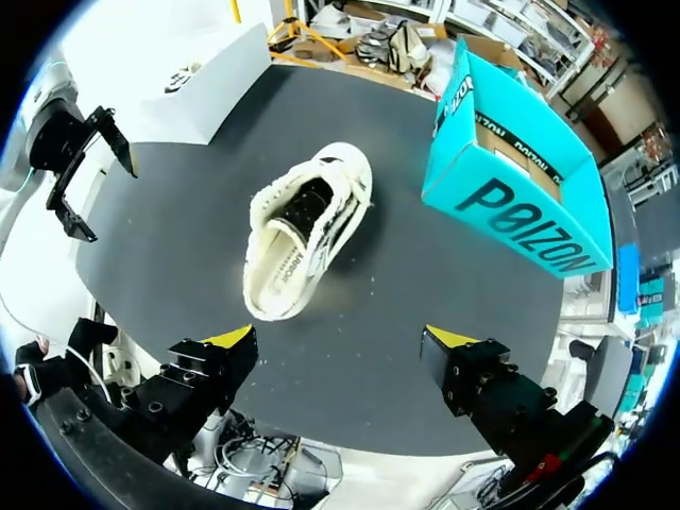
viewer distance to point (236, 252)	11.8 in.
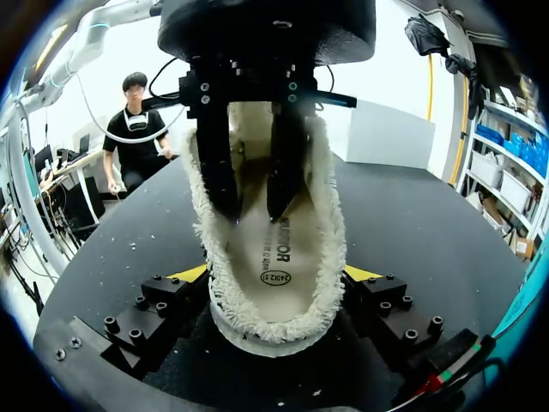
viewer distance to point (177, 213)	7.5 in.
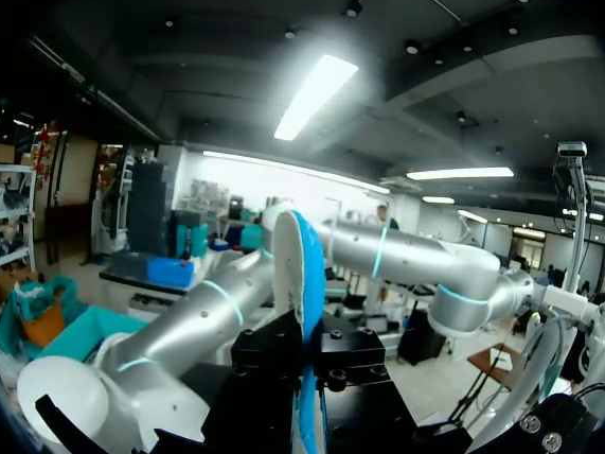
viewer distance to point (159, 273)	48.6 in.
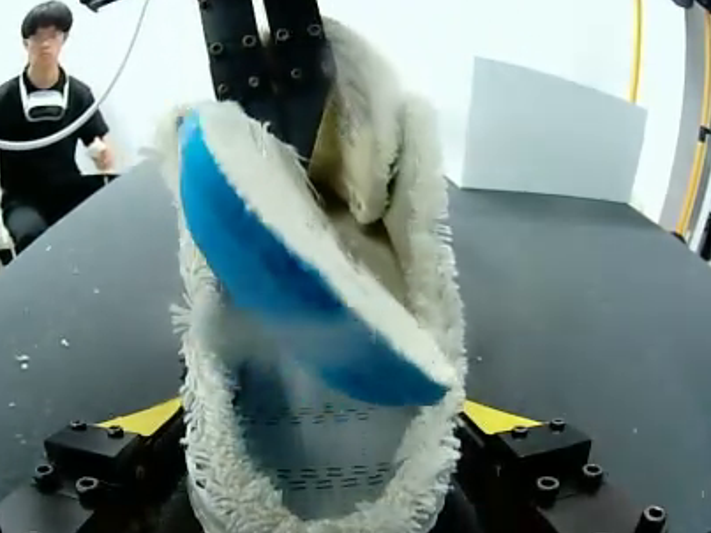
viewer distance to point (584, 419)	4.8 in.
